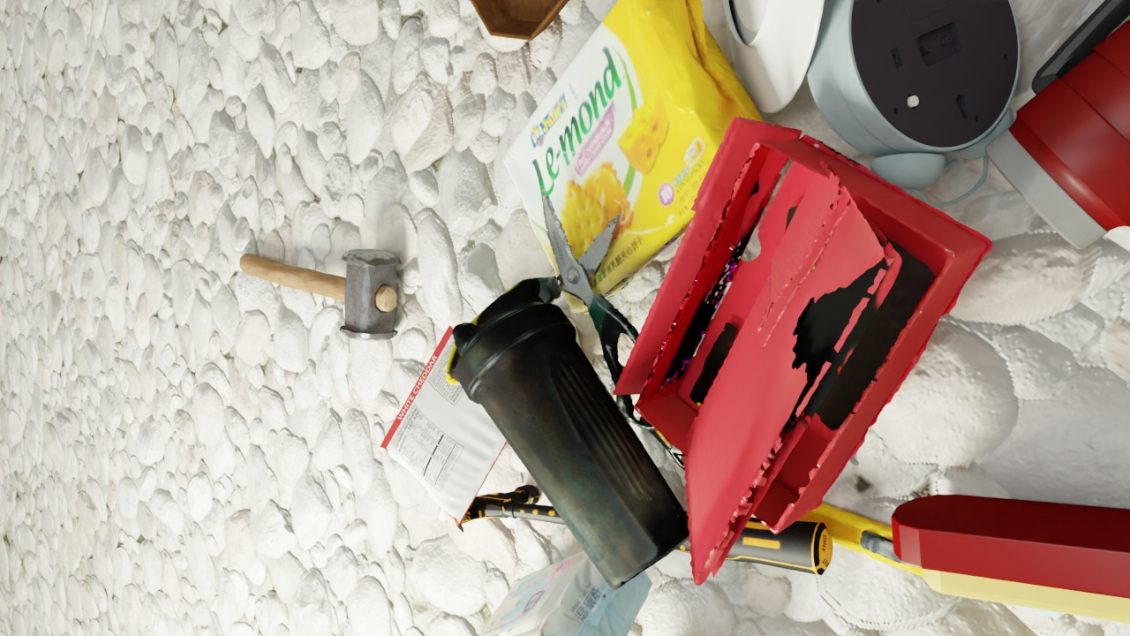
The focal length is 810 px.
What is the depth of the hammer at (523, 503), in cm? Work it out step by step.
Edges: (475, 498), (832, 551)
Physical size parallel to the image plane ≈ 28.6 cm
Apparent size = sqrt((832 - 475)^2 + (551 - 498)^2) = 361 px
Distance from the camera = focal length * physical size / apparent size = 810 * 28.6 / 361 = 64.2 cm
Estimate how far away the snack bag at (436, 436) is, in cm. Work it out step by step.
Edges: (448, 329), (458, 520)
Physical size parallel to the image plane ≈ 16.6 cm
Apparent size = sqrt((458 - 448)^2 + (520 - 329)^2) = 191 px
Distance from the camera = focal length * physical size / apparent size = 810 * 16.6 / 191 = 70.4 cm
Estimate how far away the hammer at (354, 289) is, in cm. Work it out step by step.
Edges: (240, 264), (400, 264)
Physical size parallel to the image plane ≈ 19.0 cm
Apparent size = 400 - 240 = 160 px
Distance from the camera = focal length * physical size / apparent size = 810 * 19.0 / 160 = 96.2 cm
